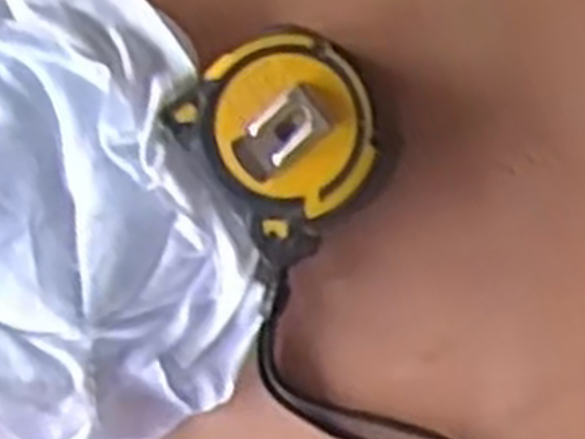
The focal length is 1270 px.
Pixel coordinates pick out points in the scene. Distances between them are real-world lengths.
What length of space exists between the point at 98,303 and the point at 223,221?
5.5 centimetres

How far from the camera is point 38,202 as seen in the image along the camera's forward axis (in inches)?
18.18

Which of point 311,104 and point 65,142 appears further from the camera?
point 65,142

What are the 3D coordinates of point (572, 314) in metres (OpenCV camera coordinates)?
(0.095, 0.032, 0.425)

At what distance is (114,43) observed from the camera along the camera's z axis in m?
0.453

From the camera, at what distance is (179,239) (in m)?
0.452

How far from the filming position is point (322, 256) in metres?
0.452

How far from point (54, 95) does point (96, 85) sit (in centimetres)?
1.8

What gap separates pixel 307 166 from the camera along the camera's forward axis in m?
0.419

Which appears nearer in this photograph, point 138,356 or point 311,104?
point 311,104

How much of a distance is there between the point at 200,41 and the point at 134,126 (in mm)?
38

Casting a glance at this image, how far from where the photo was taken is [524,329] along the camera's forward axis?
1.417ft

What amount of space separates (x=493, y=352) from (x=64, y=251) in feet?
0.511

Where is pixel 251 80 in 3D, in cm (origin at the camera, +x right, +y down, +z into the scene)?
(-1.4, -4.6, 42.5)

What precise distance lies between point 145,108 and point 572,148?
14.9 cm

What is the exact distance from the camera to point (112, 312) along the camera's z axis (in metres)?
0.459

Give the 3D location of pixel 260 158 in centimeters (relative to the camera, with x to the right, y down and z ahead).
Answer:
(-1.0, -2.0, 42.2)

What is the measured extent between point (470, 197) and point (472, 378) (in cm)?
6.3

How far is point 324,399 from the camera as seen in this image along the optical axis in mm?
447

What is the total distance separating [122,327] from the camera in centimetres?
45.9
